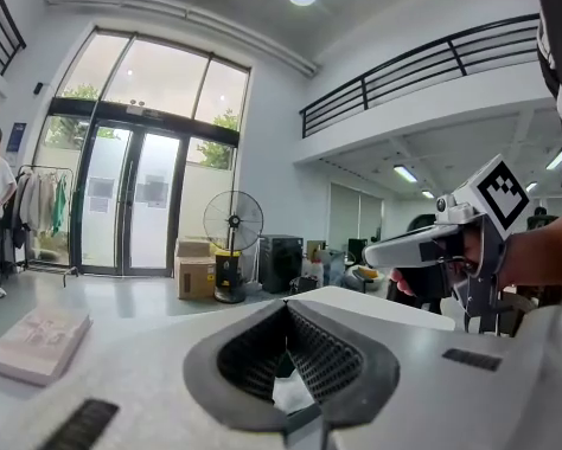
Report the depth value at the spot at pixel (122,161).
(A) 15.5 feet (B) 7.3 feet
B
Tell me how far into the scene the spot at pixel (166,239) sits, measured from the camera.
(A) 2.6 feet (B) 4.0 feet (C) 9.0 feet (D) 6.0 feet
C
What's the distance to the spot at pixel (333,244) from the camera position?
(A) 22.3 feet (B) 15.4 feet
B
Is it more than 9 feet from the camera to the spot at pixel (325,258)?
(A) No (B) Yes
B
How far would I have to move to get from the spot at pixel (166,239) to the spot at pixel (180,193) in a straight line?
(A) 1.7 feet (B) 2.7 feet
B
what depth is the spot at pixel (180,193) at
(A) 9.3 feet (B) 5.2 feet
A
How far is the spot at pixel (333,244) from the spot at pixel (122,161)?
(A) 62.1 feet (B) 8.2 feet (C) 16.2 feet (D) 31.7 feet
C
